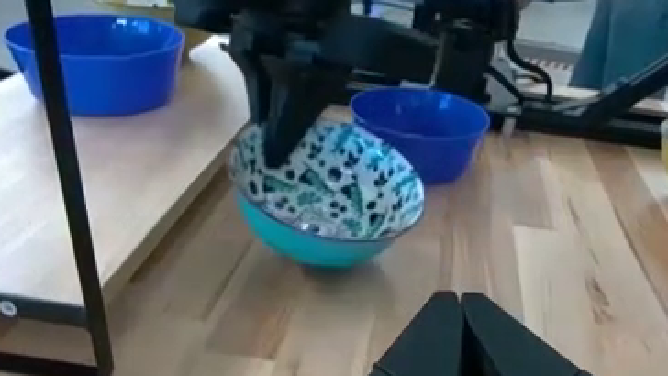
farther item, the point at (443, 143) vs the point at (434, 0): The point at (434, 0).
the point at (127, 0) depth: 595 mm.
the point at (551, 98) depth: 630 mm.
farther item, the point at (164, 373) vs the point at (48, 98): The point at (164, 373).
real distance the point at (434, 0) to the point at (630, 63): 1385 mm.
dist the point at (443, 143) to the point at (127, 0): 337 mm.
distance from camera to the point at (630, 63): 1694 mm.
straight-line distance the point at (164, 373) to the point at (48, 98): 141 mm.
